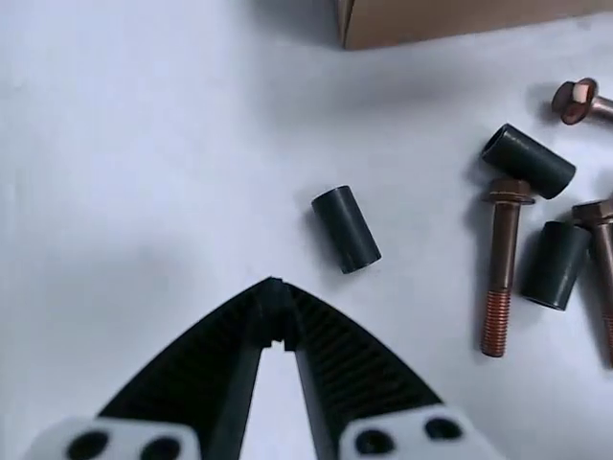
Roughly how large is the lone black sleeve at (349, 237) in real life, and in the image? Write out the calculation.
Physical span ~ 3.5 cm
Edges: (328, 191), (363, 267)
Span in pixels = sqrt((363 - 328)**2 + (267 - 191)**2) = 84 px
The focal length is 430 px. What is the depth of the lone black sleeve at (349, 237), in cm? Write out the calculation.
Depth = focal length * physical span / span in pixels = 430 * 3.5 / 84 = 17.9 cm
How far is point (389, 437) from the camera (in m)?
0.075
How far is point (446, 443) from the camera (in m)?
0.073
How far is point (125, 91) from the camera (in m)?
0.202
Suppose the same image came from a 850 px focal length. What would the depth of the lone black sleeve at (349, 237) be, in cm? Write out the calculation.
Depth = focal length * physical span / span in pixels = 850 * 3.5 / 84 = 35.4 cm
